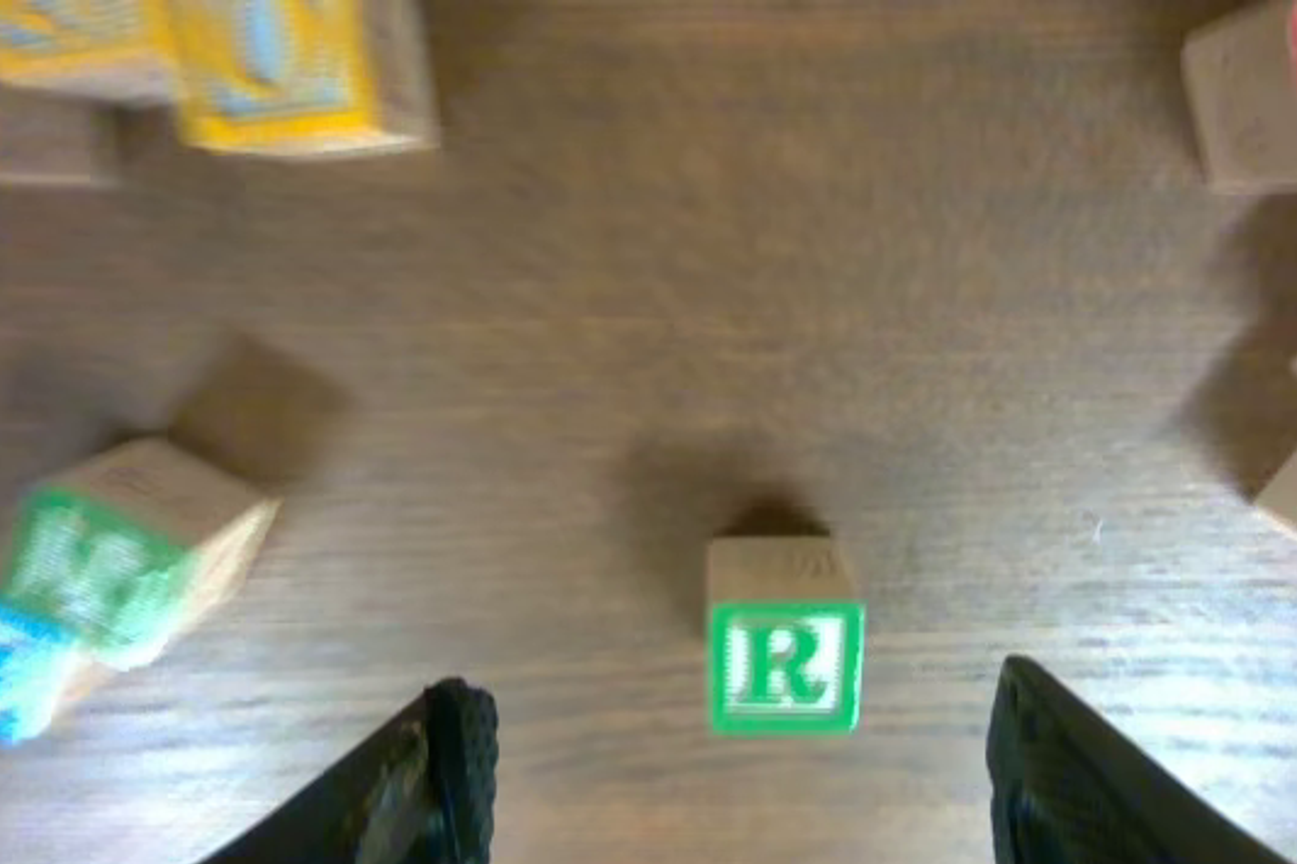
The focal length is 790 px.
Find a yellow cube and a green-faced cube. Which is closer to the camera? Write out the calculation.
Yellow cube: pixel (305, 69), depth ≈ 12.6 cm
Green-faced cube: pixel (787, 612), depth ≈ 15.5 cm
Compare the depths: 12.6 < 15.5
Answer: yellow cube
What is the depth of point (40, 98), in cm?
13.9
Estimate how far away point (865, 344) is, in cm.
17.0
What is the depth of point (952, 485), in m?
0.179
